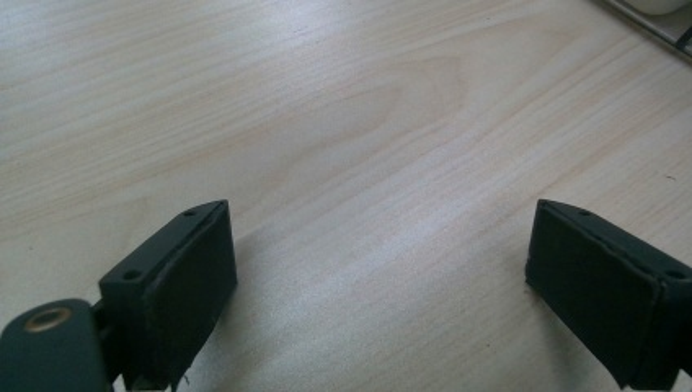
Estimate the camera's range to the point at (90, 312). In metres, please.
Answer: 0.058 metres
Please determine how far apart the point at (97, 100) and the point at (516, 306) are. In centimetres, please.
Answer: 16.2 centimetres
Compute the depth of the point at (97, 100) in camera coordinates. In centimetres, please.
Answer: 13.4 centimetres
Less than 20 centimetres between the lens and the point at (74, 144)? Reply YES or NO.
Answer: YES
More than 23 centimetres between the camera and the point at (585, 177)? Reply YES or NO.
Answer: NO
